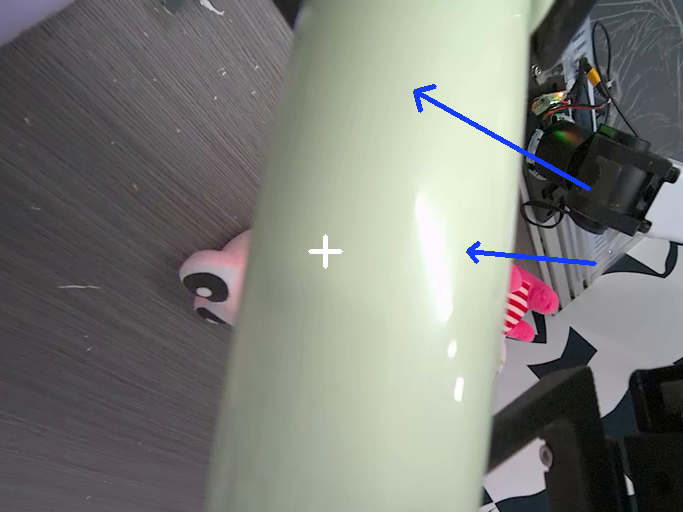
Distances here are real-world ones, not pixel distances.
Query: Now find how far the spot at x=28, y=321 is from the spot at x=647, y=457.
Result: 39.6 cm
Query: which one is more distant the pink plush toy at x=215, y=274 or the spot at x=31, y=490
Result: The spot at x=31, y=490
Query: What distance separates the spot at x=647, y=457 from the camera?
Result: 10.0 cm
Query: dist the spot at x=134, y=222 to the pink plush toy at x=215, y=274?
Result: 8.2 cm
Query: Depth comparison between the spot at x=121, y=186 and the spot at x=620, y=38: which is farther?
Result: The spot at x=620, y=38
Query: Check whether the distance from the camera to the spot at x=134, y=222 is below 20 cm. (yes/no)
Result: No
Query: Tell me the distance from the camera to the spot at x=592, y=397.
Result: 10.9 cm
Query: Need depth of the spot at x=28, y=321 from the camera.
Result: 34.5 cm
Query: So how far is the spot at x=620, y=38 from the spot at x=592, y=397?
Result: 46.9 cm
